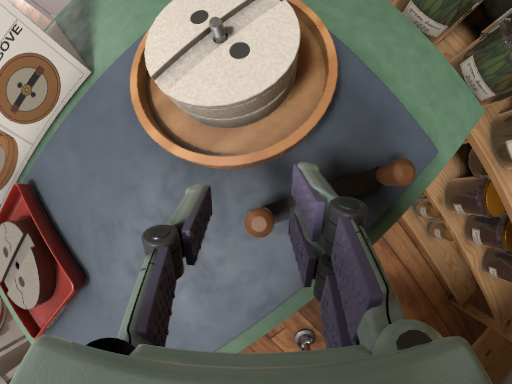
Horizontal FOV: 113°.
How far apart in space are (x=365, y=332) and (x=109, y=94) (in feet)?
1.127

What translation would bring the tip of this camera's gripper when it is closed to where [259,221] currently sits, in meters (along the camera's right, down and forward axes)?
(0.005, 0.011, 0.071)

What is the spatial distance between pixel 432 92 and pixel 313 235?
29.5cm

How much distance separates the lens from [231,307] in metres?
0.266

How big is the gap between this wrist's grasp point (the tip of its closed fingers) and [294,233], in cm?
2.5

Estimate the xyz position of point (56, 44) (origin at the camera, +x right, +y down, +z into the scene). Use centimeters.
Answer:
(-25.6, -18.9, 22.7)

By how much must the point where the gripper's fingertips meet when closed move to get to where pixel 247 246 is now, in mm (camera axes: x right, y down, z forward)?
(-6, 44, 134)

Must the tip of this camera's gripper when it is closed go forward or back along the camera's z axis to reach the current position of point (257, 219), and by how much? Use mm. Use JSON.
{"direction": "forward", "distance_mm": 71}

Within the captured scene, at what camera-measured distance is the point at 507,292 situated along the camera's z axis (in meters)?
0.561

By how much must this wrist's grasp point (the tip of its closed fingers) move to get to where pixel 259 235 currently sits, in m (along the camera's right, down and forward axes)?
(0.005, 0.023, 0.073)

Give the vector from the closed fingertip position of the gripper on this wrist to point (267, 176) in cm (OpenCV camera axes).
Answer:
(1.4, -2.7, 13.3)

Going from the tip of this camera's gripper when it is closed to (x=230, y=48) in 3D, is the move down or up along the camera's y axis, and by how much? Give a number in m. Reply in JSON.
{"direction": "up", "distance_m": 0.122}

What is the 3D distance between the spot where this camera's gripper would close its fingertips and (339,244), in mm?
57

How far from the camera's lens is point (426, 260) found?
3.243ft

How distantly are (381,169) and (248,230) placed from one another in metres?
0.137

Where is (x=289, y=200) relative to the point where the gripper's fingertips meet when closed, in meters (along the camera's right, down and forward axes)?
(0.035, -0.003, 0.124)

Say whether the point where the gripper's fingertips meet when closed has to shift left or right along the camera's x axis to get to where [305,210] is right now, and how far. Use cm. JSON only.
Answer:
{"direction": "right", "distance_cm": 2.4}

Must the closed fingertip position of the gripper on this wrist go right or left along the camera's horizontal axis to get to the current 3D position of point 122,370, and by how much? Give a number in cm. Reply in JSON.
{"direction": "left", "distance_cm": 1.8}

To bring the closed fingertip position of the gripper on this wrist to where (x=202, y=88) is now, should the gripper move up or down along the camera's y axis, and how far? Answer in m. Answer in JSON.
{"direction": "up", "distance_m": 0.088}

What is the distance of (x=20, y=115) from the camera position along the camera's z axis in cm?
24.8
